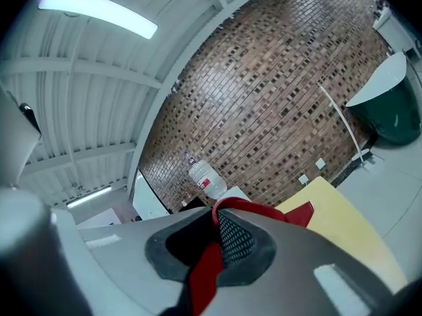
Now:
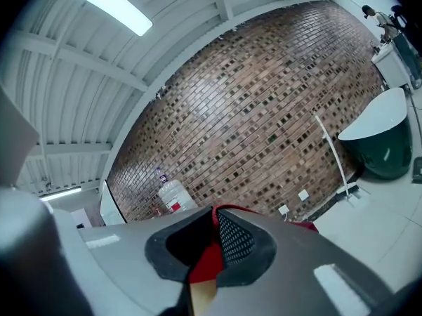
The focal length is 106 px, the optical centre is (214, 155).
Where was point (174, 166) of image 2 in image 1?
[199, 149]
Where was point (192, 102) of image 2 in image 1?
[206, 90]
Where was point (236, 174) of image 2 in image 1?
[256, 149]
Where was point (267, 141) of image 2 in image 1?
[280, 115]
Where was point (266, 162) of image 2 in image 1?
[282, 135]
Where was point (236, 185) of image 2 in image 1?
[257, 159]
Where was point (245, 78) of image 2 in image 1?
[251, 61]
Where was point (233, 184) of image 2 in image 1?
[254, 158]
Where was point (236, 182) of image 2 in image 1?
[257, 156]
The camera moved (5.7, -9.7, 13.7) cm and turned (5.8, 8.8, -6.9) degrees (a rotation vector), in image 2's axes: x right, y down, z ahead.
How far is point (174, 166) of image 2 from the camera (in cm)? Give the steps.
Same point in image 1: (199, 149)
Lens distortion: small
Corrected for the turn = (199, 149) rotated by (-5.8, -8.8, 6.9) degrees = (182, 157)
Shift in y = 157 - 166 = -9 px, too small to triangulate
Depth ≈ 121.4 cm
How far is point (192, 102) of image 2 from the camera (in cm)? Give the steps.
Same point in image 1: (206, 90)
Lens distortion: too large to triangulate
Depth ≈ 110.4 cm
